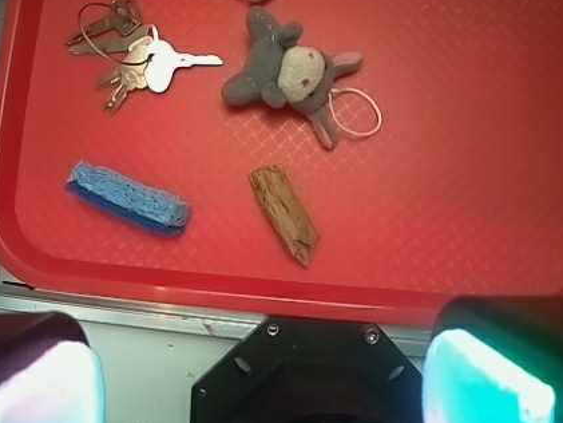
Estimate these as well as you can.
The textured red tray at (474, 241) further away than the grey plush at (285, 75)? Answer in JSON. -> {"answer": true}
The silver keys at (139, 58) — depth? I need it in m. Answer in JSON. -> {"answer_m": 0.281}
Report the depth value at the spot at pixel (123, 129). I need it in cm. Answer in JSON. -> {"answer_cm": 28.3}
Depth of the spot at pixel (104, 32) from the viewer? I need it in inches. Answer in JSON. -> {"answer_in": 11.2}
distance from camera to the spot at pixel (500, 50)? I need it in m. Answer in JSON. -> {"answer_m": 0.296}
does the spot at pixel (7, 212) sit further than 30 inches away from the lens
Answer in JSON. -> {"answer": false}
